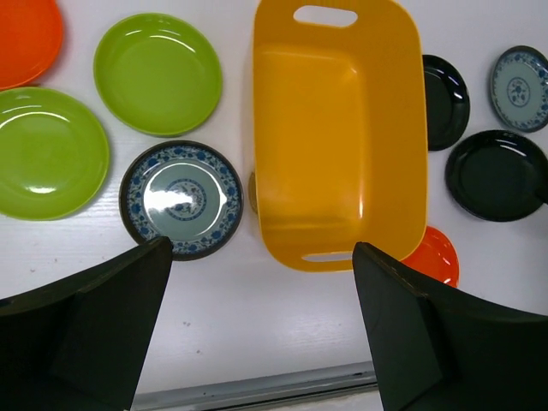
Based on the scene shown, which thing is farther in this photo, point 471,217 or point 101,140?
point 471,217

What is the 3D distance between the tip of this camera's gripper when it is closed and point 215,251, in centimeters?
29.2

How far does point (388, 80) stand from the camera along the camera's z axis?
45.0 cm

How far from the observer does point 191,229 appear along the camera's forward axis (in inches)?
17.00

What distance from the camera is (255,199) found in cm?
44.7

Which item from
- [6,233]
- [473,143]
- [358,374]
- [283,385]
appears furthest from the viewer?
[473,143]

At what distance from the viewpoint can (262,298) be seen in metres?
0.461

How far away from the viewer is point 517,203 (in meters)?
0.561

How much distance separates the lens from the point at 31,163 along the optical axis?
1.258 ft

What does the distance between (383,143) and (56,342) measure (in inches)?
18.09

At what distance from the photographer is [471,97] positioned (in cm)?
56.3

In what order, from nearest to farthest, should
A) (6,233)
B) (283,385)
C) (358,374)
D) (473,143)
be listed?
(6,233)
(283,385)
(358,374)
(473,143)

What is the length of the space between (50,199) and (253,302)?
27.9 cm

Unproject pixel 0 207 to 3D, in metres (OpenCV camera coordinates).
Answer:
(-0.305, -0.001, 0.371)

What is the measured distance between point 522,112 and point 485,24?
0.547ft

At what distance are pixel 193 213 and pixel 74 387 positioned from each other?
1.176ft

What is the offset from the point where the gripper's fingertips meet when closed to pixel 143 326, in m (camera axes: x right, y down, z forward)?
(-0.041, 0.026, -0.028)

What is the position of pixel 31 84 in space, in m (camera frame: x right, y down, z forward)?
(-0.282, -0.144, 0.386)

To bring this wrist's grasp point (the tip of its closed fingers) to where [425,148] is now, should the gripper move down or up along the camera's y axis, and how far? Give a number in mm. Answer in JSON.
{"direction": "up", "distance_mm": 88}

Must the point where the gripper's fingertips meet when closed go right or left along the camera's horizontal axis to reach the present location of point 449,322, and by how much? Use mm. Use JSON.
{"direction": "right", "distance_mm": 42}

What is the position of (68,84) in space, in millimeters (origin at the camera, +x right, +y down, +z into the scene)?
(-246, -148, 397)

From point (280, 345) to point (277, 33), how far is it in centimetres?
42.0

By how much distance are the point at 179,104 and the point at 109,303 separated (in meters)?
0.374

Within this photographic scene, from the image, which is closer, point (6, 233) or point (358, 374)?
point (6, 233)

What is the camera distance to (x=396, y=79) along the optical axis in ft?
1.427

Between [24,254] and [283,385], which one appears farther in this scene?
[283,385]

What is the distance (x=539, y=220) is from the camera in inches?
23.78
